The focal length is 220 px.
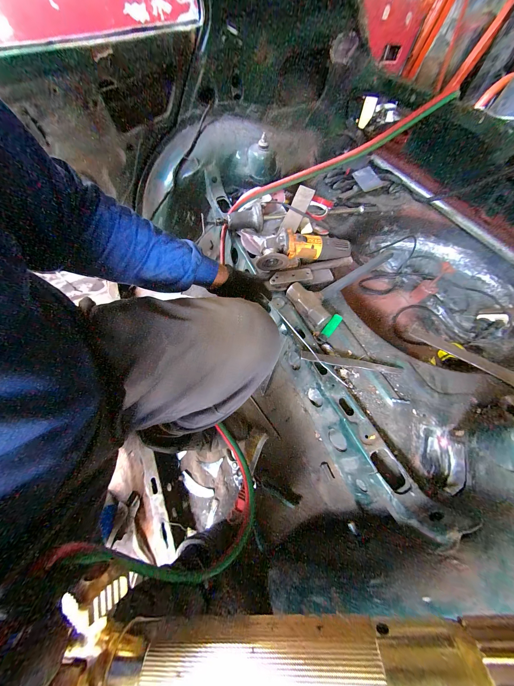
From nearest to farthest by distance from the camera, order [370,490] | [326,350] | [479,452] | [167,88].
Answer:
[479,452], [370,490], [326,350], [167,88]

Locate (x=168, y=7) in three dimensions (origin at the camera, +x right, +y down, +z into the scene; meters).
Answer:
(-0.450, -1.709, 1.130)

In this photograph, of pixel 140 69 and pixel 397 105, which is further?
pixel 397 105

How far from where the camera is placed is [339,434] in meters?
0.479

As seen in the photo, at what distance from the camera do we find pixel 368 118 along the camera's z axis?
137.6cm

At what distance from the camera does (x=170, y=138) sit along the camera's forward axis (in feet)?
2.455

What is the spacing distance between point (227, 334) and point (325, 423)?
34.2cm

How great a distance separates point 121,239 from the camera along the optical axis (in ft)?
1.138

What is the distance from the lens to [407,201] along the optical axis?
828 mm

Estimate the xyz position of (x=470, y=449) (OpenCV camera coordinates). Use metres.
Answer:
(0.368, 0.183, 0.382)

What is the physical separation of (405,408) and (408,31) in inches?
104.18

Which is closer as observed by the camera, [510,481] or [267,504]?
[510,481]

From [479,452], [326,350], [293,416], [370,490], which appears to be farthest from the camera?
[293,416]

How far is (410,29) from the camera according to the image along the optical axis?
1534mm

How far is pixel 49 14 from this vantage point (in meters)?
1.031

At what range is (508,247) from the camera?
0.688 m

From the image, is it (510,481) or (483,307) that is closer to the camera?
(510,481)

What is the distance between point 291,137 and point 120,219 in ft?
2.737

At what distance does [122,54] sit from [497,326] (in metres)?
1.333

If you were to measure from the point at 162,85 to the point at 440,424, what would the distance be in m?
1.165

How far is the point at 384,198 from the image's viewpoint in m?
0.851

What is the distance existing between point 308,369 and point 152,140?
90.3cm

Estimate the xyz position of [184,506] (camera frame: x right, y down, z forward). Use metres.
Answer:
(-0.199, 0.448, 0.607)
